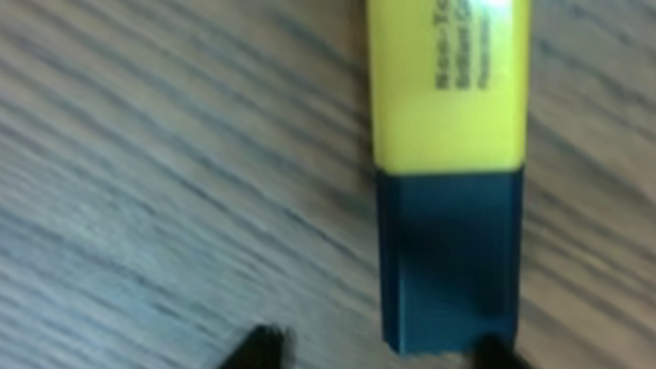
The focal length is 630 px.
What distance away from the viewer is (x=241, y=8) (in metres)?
0.107

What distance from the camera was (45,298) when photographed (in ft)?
0.424

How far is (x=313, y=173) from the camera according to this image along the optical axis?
11.7 centimetres

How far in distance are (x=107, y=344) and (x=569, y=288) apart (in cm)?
9.2

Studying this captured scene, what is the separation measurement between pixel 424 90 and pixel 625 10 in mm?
42

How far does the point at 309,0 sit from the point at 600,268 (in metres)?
0.076

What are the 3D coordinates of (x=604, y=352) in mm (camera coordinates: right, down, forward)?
(57, 34, 127)

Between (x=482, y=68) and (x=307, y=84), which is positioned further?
(x=307, y=84)

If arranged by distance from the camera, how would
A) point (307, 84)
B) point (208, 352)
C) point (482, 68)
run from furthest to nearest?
point (208, 352)
point (307, 84)
point (482, 68)

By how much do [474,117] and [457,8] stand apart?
0.017 m

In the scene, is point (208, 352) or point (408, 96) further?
point (208, 352)

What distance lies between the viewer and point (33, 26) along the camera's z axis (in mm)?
110

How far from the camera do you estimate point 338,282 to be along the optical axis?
0.409ft

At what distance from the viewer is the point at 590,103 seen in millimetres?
109

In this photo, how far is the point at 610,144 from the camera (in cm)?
11.1

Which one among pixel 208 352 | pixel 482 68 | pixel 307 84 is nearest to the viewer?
pixel 482 68

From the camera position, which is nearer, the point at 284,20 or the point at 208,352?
the point at 284,20

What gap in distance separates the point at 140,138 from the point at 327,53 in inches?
1.46

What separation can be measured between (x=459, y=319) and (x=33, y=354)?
8.6 centimetres

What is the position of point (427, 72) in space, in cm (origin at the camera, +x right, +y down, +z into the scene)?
(1.5, -1.6, 9.1)

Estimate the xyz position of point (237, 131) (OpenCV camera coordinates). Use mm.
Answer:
(-16, -10, 115)

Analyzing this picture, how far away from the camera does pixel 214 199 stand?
0.120 meters

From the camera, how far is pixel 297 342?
13.0 centimetres
